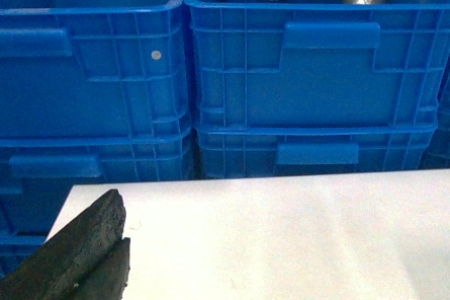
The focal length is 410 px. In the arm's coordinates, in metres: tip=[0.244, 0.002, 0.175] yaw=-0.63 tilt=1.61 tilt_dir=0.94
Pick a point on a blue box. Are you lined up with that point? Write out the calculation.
Blue box: pixel (316, 62)
Where the gripper would land if lowered straight down: below the picture
Gap right in the picture ≈ 0.058 m
Gap up in the picture ≈ 0.362 m
Picture right, in the arm's axes = (cos(yaw), sin(yaw)) = (cos(-0.63), sin(-0.63)) = (0.808, -0.589)
Picture up, in the arm's axes = (-sin(yaw), cos(yaw)) = (0.589, 0.808)
Move = gap right × picture right + gap up × picture up = 0.058 × (0.808, -0.589) + 0.362 × (0.589, 0.808) = (0.260, 0.258) m
New position = tip + move = (0.244, 0.002) + (0.260, 0.258) = (0.504, 0.260) m
Distance to move = √(0.260² + 0.258²) = 0.366 m
Lined up (within 0.02 m)? 0.366 ≥ 0.02, so no
